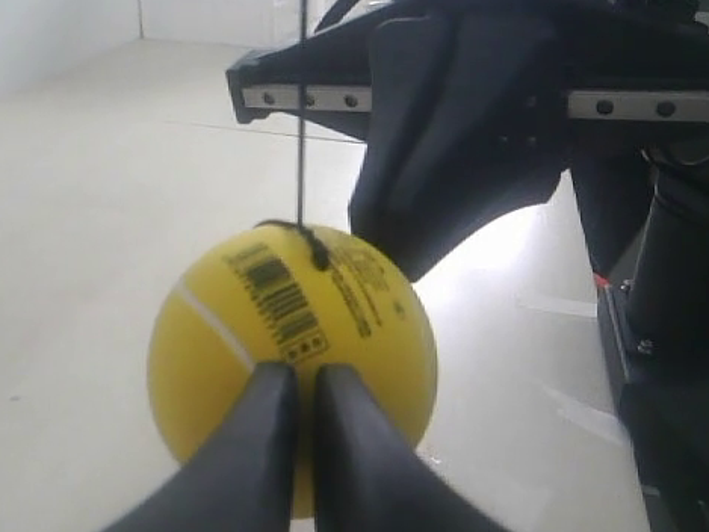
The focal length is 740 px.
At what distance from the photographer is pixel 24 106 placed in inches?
36.60

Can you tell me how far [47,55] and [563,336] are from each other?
2.830 feet

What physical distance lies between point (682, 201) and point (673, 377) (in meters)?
0.10

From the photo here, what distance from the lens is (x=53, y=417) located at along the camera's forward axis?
1.390 ft

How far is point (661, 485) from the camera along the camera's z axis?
41.0cm

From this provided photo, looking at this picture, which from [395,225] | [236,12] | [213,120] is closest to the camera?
[395,225]

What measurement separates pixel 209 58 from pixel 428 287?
776mm

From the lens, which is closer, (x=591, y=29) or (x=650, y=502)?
(x=591, y=29)

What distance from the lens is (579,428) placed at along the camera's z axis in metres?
0.43

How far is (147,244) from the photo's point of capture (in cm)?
61.5

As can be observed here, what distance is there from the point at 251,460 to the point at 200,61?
3.818ft

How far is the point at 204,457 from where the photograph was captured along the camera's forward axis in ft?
0.28

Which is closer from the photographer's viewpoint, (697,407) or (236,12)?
(697,407)

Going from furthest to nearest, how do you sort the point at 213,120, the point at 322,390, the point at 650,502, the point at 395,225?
the point at 213,120, the point at 650,502, the point at 395,225, the point at 322,390

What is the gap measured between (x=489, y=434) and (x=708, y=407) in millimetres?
125

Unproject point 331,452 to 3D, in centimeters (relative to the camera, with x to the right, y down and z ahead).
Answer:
(-0.3, 2.2, 9.0)

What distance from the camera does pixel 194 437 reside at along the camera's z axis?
132mm

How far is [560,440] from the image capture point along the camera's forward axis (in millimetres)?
425

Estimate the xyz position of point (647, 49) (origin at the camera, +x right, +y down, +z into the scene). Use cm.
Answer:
(8.5, -6.3, 22.1)

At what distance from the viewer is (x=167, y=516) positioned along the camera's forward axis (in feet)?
0.23

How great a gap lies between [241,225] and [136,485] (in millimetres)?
305

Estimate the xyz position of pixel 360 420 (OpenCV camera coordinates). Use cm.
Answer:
(0.1, 2.0, 9.6)

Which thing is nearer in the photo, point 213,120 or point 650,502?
point 650,502
